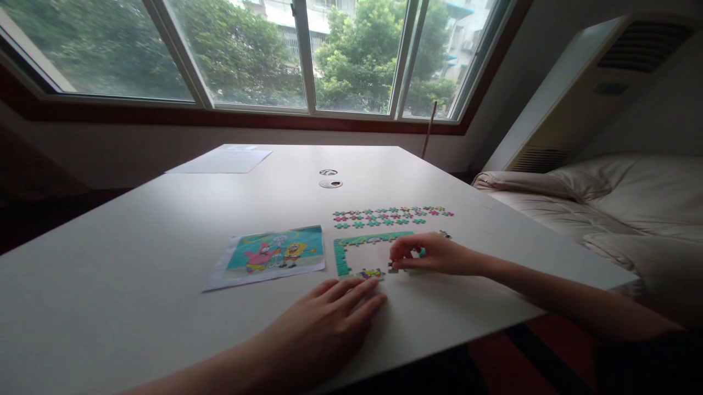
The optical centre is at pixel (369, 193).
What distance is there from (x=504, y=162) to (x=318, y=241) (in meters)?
1.942

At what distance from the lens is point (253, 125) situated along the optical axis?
1485mm

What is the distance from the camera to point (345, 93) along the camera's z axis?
25.802 feet

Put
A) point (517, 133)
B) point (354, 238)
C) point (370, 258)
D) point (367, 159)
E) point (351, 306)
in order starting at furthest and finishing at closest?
1. point (517, 133)
2. point (367, 159)
3. point (354, 238)
4. point (370, 258)
5. point (351, 306)

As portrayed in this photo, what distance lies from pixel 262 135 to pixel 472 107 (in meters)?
2.076

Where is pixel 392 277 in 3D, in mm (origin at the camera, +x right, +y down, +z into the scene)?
(33, 159, 242)

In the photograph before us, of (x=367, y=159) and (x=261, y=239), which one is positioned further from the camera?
(x=367, y=159)

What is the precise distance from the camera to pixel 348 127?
1571 mm

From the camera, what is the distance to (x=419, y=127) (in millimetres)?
1664

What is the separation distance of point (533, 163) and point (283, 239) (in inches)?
82.18

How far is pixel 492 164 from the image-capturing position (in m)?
1.735

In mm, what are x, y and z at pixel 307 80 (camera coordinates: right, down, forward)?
(-438, -1065, 1192)

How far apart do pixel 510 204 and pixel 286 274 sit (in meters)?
1.417

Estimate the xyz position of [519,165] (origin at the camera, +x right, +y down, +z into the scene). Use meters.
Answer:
(1.400, -0.352, 1.575)

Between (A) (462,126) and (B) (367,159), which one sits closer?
(B) (367,159)

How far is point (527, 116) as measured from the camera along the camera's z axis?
1409mm

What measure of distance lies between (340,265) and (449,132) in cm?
207.1

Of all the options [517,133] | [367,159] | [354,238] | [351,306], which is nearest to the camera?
[351,306]

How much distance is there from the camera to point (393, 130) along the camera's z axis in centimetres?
161.8

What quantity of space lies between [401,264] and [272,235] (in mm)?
231

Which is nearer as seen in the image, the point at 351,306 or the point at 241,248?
the point at 351,306

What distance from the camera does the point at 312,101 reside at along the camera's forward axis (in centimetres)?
129.4

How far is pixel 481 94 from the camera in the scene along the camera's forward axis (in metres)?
1.644
